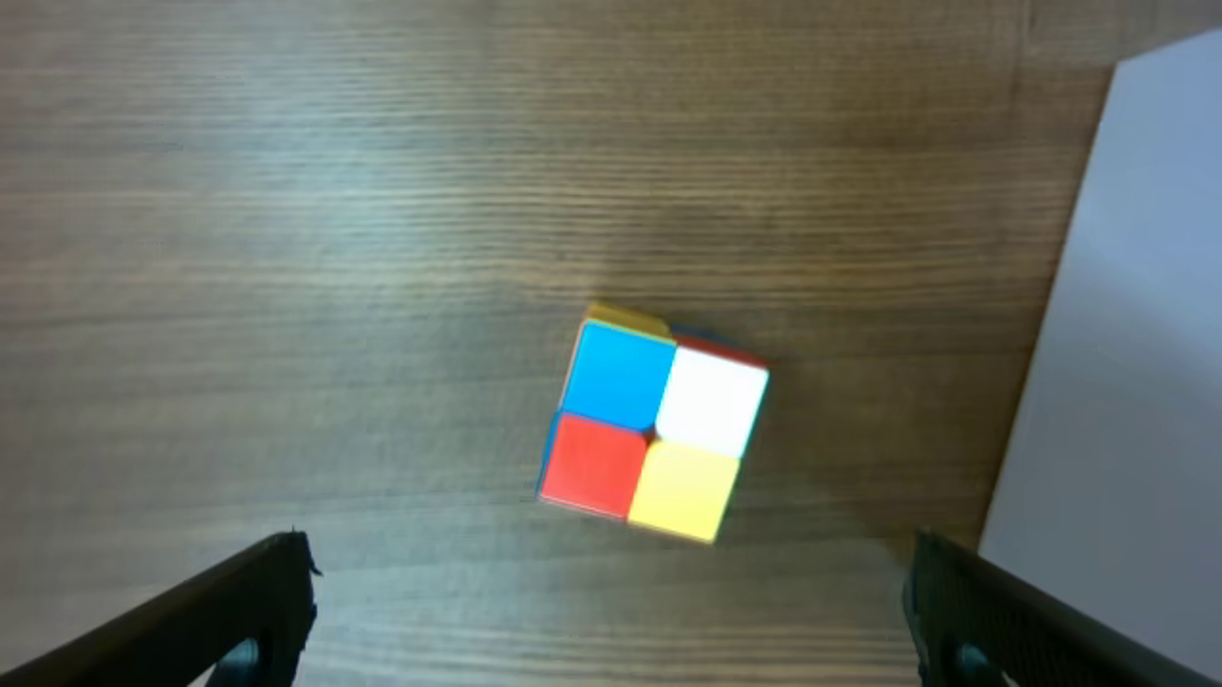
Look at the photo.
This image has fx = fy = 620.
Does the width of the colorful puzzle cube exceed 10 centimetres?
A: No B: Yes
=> A
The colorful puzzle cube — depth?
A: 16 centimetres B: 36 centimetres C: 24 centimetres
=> A
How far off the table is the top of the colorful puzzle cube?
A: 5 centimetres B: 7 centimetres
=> A
